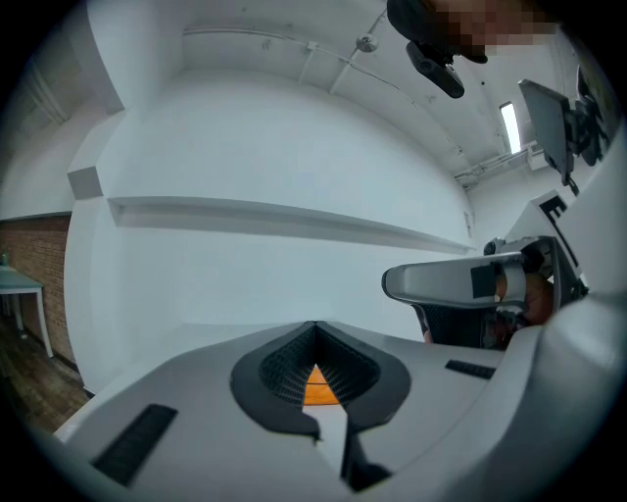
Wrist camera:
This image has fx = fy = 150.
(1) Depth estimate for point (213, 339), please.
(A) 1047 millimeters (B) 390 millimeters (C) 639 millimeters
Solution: (C) 639 millimeters
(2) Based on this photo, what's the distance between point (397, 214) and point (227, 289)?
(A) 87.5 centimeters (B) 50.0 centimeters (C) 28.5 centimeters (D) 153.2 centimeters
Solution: (D) 153.2 centimeters
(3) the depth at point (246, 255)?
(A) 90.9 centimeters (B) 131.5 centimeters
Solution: (A) 90.9 centimeters
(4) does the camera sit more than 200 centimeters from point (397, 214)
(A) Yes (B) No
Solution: (B) No
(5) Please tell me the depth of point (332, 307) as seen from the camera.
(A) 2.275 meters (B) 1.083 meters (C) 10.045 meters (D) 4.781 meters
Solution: (B) 1.083 meters
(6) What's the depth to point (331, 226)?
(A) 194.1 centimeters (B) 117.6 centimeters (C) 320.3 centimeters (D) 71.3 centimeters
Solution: (B) 117.6 centimeters
